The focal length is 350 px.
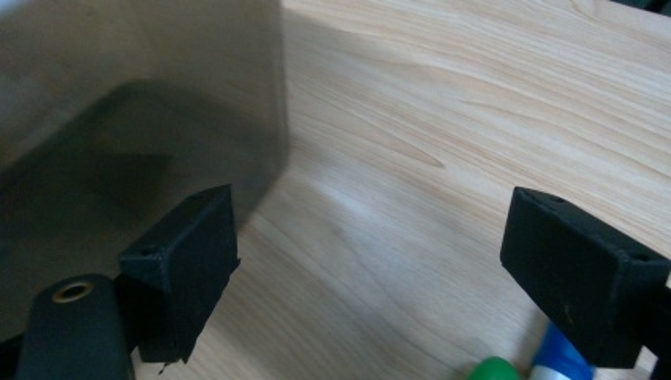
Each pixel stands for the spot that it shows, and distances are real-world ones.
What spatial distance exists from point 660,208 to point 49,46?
1.168ft

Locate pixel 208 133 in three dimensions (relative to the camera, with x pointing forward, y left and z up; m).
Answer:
(0.183, 0.067, 0.030)

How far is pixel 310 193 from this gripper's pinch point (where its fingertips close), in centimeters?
5.4

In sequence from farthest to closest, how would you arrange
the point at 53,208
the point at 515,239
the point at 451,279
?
the point at 53,208 → the point at 451,279 → the point at 515,239

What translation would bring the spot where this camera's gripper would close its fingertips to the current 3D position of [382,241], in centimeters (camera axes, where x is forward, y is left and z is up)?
(3.7, -1.2, -1.6)

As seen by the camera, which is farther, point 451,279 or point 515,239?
point 451,279

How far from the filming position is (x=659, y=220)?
15.1 cm

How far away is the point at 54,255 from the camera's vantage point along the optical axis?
14.9cm

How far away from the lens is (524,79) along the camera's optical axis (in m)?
0.199

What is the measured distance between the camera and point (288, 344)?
129mm

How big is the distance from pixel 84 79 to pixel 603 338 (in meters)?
0.264

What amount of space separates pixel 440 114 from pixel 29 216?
8.20 inches

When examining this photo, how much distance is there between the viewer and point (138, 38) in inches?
8.93

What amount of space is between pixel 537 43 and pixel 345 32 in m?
0.121

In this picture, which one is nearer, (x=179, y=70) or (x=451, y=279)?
(x=451, y=279)

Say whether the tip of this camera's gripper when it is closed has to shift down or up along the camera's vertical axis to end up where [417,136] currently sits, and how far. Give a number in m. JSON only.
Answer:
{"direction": "up", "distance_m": 0.034}

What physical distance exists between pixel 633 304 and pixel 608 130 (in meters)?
0.156

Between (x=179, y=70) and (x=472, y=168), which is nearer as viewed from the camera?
(x=472, y=168)

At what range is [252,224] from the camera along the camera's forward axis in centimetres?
15.5

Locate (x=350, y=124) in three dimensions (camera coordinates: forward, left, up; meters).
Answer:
(0.184, -0.008, 0.035)

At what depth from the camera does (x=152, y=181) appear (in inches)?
6.59

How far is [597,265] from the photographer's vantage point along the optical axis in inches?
2.54

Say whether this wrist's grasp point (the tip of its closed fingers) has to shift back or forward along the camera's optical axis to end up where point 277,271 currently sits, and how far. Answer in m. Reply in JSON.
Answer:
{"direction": "forward", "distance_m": 0.031}

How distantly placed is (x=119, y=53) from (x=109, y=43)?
14 mm

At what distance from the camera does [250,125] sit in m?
0.185

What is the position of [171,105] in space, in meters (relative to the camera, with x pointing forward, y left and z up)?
(0.194, 0.093, 0.048)

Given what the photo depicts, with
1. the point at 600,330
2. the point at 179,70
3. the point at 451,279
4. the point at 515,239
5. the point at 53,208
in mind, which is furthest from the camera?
the point at 179,70
